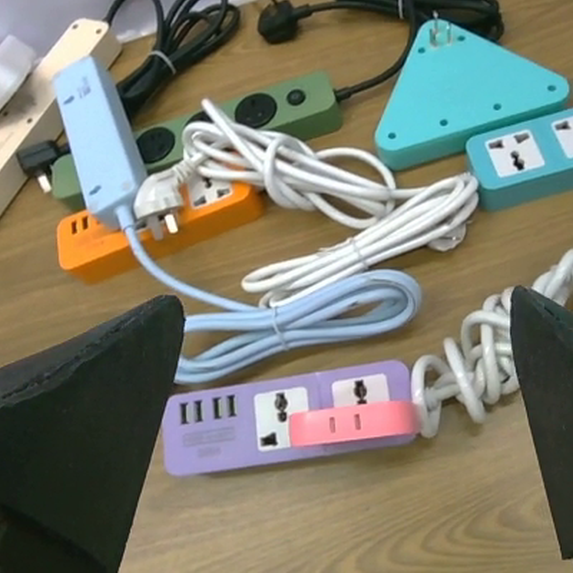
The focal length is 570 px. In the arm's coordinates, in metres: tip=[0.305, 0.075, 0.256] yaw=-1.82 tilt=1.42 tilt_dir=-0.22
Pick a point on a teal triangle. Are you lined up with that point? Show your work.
Teal triangle: pixel (469, 95)
Going straight down, the gripper lands at: (417, 431)
Gap right in the image ~ 0.051 m
Gap up in the image ~ 0.254 m
Image right, in the arm's axes = (cos(yaw), sin(yaw)) = (cos(-1.82), sin(-1.82)) = (-0.247, -0.969)
Image up, in the arm's axes = (-sin(yaw), cos(yaw)) = (0.969, -0.247)
Move = gap right * image right + gap up * image up = 0.051 * (-0.247, -0.969) + 0.254 * (0.969, -0.247) = (0.234, -0.112) m
Goal = tip + move = (0.305, 0.075) + (0.234, -0.112) = (0.539, -0.037) m
Length of the move = sqrt(0.234**2 + (-0.112)**2) = 0.259 m
Lined up (within 0.02 m)? 0.259 >= 0.02, so no
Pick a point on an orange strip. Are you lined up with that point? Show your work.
Orange strip: pixel (118, 255)
Going straight down, the gripper lands at: (417, 431)
Gap right in the image ~ -0.225 m
Gap up in the image ~ 0.149 m
Image right, in the arm's axes = (cos(yaw), sin(yaw)) = (cos(-1.82), sin(-1.82)) = (-0.247, -0.969)
Image up, in the arm's axes = (-sin(yaw), cos(yaw)) = (0.969, -0.247)
Move = gap right * image right + gap up * image up = -0.225 * (-0.247, -0.969) + 0.149 * (0.969, -0.247) = (0.200, 0.181) m
Goal = tip + move = (0.305, 0.075) + (0.200, 0.181) = (0.505, 0.256) m
Length of the move = sqrt(0.200**2 + 0.181**2) = 0.270 m
Lined up (within 0.02 m)? 0.270 >= 0.02, so no
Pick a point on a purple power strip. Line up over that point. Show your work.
Purple power strip: pixel (291, 419)
Going straight down, the gripper lands at: (417, 431)
Gap right in the image ~ -0.062 m
Gap up in the image ~ 0.007 m
Image right, in the arm's axes = (cos(yaw), sin(yaw)) = (cos(-1.82), sin(-1.82)) = (-0.247, -0.969)
Image up, in the arm's axes = (-sin(yaw), cos(yaw)) = (0.969, -0.247)
Move = gap right * image right + gap up * image up = -0.062 * (-0.247, -0.969) + 0.007 * (0.969, -0.247) = (0.022, 0.058) m
Goal = tip + move = (0.305, 0.075) + (0.022, 0.058) = (0.327, 0.133) m
Length of the move = sqrt(0.022**2 + 0.058**2) = 0.062 m
Lined up already (within 0.02 m)? 0.062 >= 0.02, so no
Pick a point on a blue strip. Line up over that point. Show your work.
Blue strip: pixel (99, 131)
Going straight down, the gripper lands at: (417, 431)
Gap right in the image ~ -0.237 m
Gap up in the image ~ 0.240 m
Image right, in the arm's axes = (cos(yaw), sin(yaw)) = (cos(-1.82), sin(-1.82)) = (-0.247, -0.969)
Image up, in the arm's axes = (-sin(yaw), cos(yaw)) = (0.969, -0.247)
Move = gap right * image right + gap up * image up = -0.237 * (-0.247, -0.969) + 0.240 * (0.969, -0.247) = (0.291, 0.170) m
Goal = tip + move = (0.305, 0.075) + (0.291, 0.170) = (0.596, 0.245) m
Length of the move = sqrt(0.291**2 + 0.170**2) = 0.337 m
Lined up already (within 0.02 m)? 0.337 >= 0.02, so no
